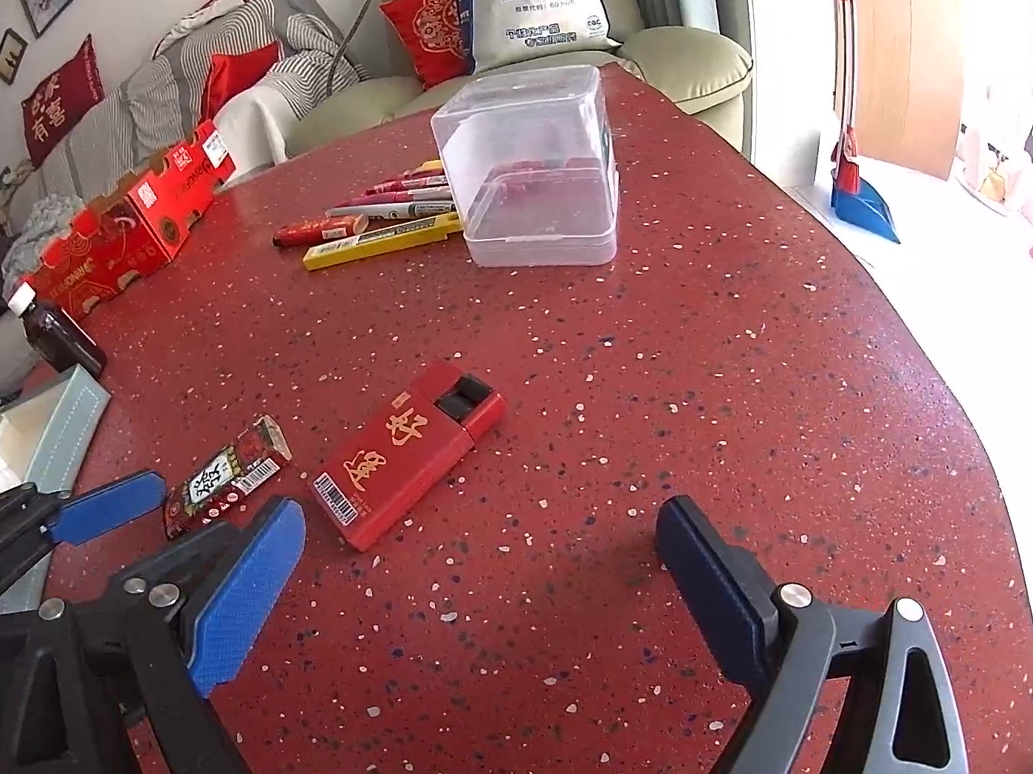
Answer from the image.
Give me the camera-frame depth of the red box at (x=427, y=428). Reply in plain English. About 14.5 centimetres.
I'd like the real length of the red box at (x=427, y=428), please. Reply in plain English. Around 6.6 centimetres long.
